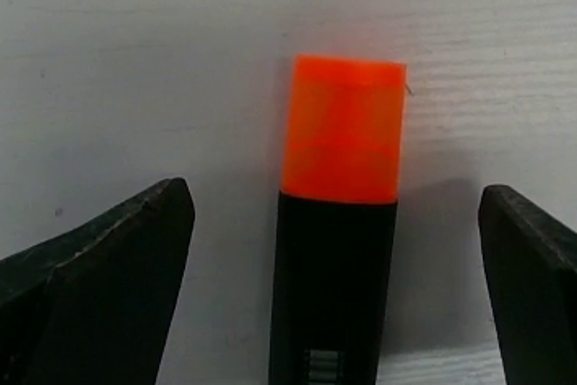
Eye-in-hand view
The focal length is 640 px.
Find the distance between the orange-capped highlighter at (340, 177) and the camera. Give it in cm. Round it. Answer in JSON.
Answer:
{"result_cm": 14}
